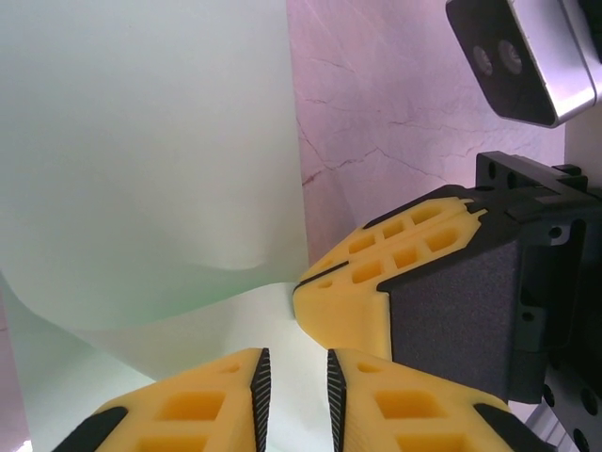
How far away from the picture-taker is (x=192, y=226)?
0.117 meters

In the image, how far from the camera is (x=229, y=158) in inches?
4.89

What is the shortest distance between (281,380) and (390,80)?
0.477 feet

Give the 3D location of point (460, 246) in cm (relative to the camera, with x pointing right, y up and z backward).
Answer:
(4.4, -0.5, -9.8)

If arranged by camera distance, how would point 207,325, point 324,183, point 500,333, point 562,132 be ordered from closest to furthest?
point 500,333 → point 207,325 → point 324,183 → point 562,132

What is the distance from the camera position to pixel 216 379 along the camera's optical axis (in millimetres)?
73

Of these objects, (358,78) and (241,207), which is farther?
(358,78)

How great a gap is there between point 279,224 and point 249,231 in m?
0.014

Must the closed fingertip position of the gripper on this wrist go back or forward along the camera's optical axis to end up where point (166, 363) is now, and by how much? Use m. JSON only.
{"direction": "forward", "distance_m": 0.021}

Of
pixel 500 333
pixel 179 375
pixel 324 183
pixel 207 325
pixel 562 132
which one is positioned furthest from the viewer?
pixel 562 132

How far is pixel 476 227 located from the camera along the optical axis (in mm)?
102

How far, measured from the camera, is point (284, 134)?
0.138 m

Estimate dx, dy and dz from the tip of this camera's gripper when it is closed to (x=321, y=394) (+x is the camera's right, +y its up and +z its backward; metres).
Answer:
(0.010, -0.037, -0.066)

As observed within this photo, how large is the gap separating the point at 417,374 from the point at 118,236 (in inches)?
3.29

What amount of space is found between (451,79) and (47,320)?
227 millimetres

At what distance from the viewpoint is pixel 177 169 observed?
0.113m

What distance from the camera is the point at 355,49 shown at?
0.530 feet

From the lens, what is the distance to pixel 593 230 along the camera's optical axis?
9.1cm

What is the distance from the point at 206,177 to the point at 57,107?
44mm

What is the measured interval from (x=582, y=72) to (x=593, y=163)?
3.9 cm

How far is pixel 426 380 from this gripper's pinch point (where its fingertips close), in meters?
0.033

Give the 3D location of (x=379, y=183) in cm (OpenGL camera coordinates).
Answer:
(4.0, 2.1, -17.7)

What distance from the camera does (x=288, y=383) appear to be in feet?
0.479

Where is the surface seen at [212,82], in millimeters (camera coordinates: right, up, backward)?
(-27, 47, -119)

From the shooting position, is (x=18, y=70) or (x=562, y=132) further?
(x=562, y=132)

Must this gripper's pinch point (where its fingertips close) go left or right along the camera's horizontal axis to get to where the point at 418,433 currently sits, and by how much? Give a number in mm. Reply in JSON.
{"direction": "right", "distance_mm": 18}

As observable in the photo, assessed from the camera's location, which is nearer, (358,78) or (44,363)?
(44,363)
